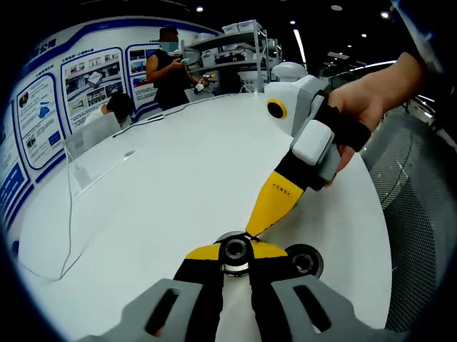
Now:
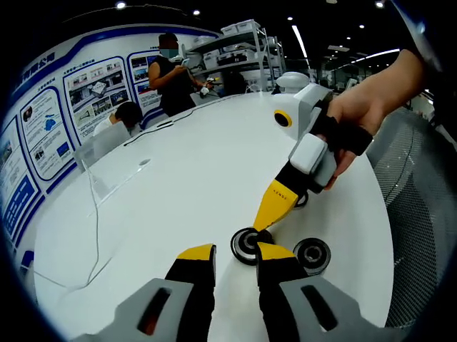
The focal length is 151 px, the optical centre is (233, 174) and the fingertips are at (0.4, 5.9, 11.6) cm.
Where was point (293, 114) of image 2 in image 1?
[289, 104]
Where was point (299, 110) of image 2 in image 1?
[298, 98]
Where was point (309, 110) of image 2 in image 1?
[310, 99]
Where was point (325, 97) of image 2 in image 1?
[325, 89]
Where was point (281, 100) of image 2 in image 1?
[278, 89]
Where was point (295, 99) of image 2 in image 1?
[294, 87]
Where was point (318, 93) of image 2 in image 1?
[317, 84]
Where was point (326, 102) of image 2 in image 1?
[326, 94]
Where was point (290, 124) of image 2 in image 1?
[285, 115]
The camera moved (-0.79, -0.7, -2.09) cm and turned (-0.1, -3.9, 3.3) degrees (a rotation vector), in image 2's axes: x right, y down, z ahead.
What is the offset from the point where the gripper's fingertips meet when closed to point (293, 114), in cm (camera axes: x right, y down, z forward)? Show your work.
Match in image 1: (289, 104)
Lens distortion: significant, but it mostly cancels in the depth
Corrected for the turn = (289, 104) rotated by (0.1, 3.9, -3.3) degrees = (297, 98)
Shift in y = 98 - 114 = -16 px
Pixels from centre = 98 - 174 = -76 px
Depth = (focal length * move down - pixels from centre * move ahead) / shift = (151 * (-0.7) - (-76) * (-2.09)) / (-16) = (-105.7 - 158.84) / (-16) = -264.54 / (-16) = 16.5 cm
Right of the camera ≈ 7.4 cm
Down from the camera ≈ -7.5 cm
From the fingertips = (right, down, depth) - fingertips = (7.4, -7.5, 16.5) - (0.4, 5.9, 11.6) = (7.0, -13.4, 4.9) cm
Between the fingers? no
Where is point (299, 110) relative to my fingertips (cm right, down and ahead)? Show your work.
Match in image 1: (298, 98)
Lens distortion: too large to triangulate
Estimated depth ≈ 14.5 cm
Right of the camera ≈ 7.3 cm
Down from the camera ≈ -7.2 cm
From the fingertips = (right, down, depth) - fingertips = (7.3, -7.2, 14.5) - (0.4, 5.9, 11.6) = (6.9, -13.1, 2.9) cm
Between the fingers? no
